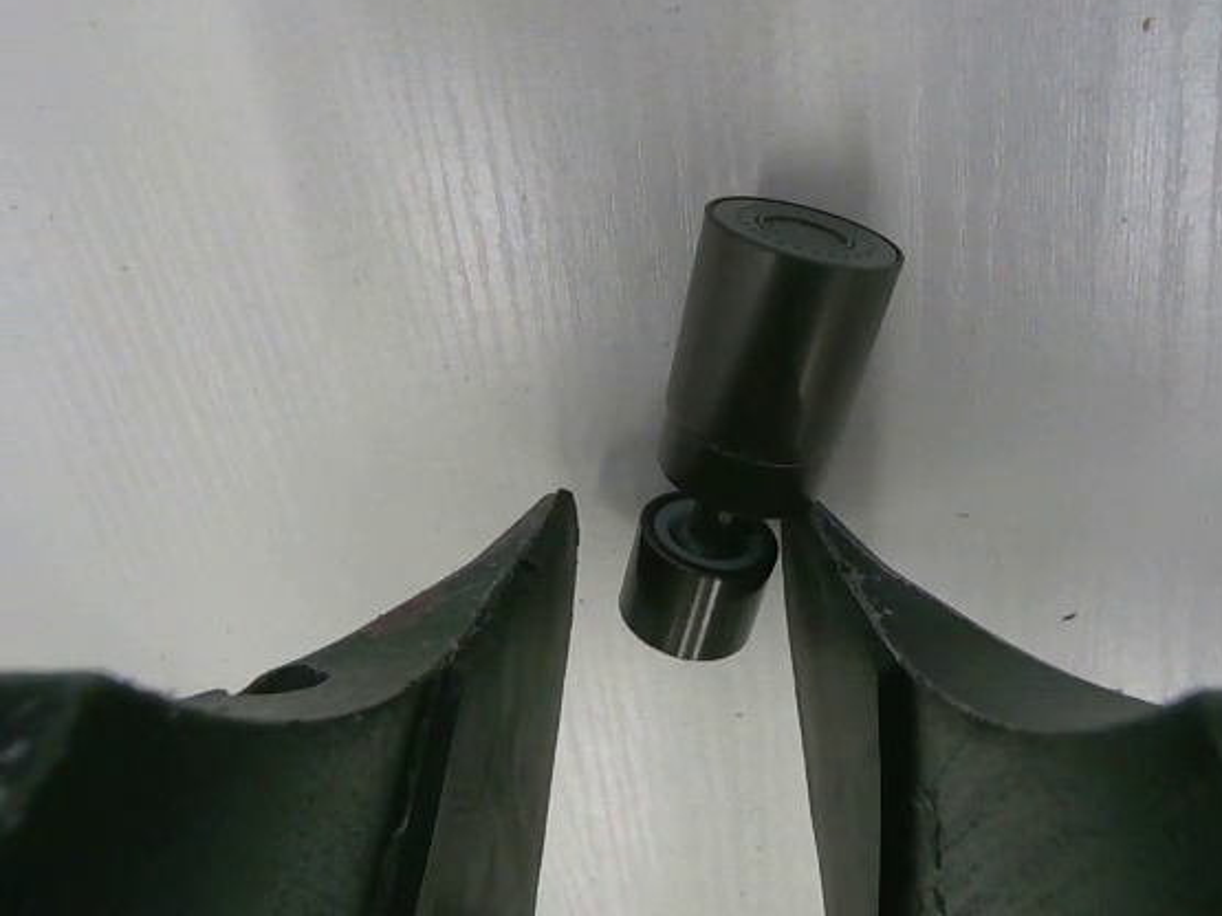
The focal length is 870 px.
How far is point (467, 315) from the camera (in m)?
0.148
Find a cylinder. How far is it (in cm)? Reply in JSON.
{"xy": [789, 282], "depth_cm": 10.9}
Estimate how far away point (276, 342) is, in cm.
15.8
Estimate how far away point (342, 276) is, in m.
0.150
